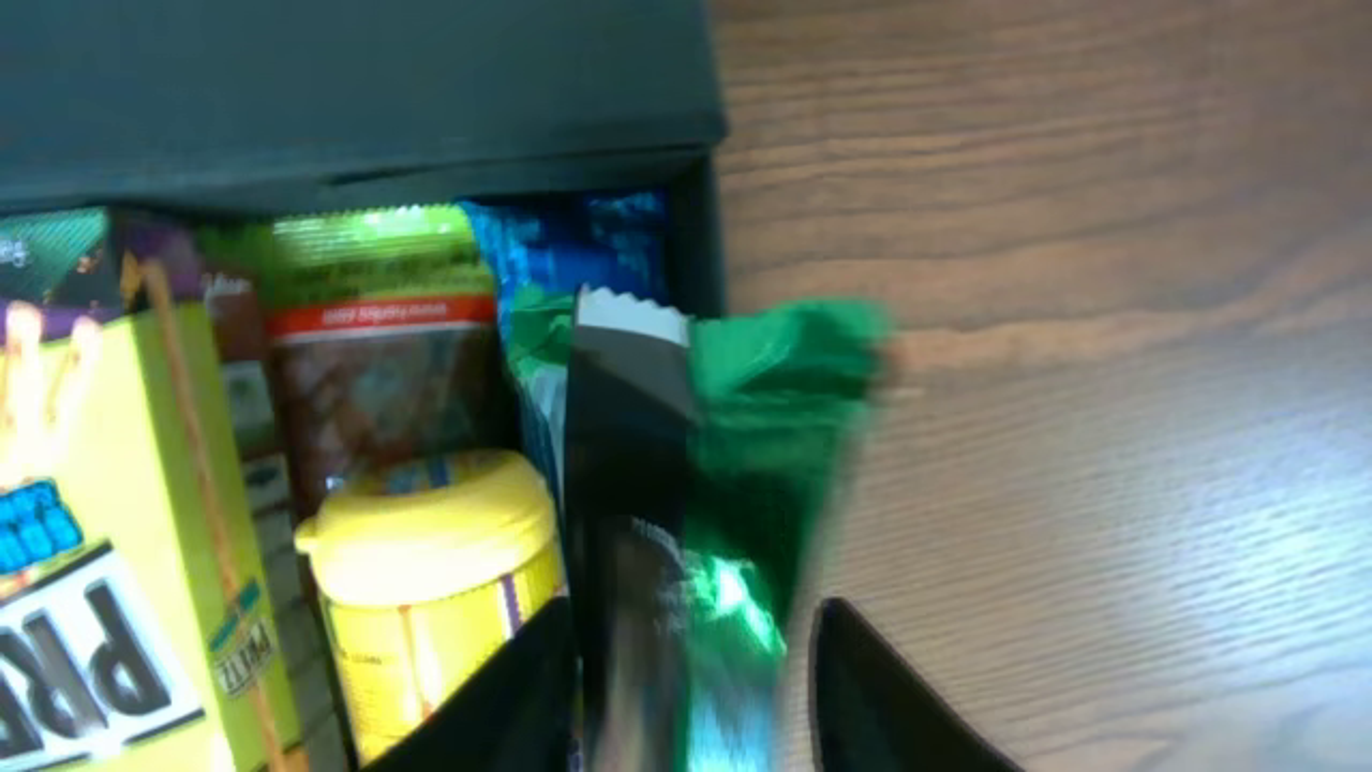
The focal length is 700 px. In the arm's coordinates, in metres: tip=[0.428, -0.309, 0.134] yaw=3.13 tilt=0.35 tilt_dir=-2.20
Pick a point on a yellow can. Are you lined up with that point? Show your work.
Yellow can: pixel (425, 543)
Where the gripper would land: (680, 627)
Error right in the picture ~ -0.045 m
Error up in the picture ~ -0.012 m (measured in the arm's xy plane; from this camera angle, the point appears above the landing spot)
Picture right, in the arm's axes = (cos(yaw), sin(yaw)) = (cos(3.13), sin(3.13)) = (-1.000, 0.012)
Picture up, in the arm's axes = (-sin(yaw), cos(yaw)) = (-0.012, -1.000)
Move = error right * picture right + error up * picture up = -0.045 * (-1.000, 0.012) + (-0.012) * (-0.012, -1.000) = (0.045, 0.011) m
New position = tip + move = (0.428, -0.309) + (0.045, 0.011) = (0.473, -0.298) m
Distance to move = sqrt(0.045**2 + 0.011**2) = 0.046 m
Lined up (within 0.02 m)? 0.046 >= 0.02, so no
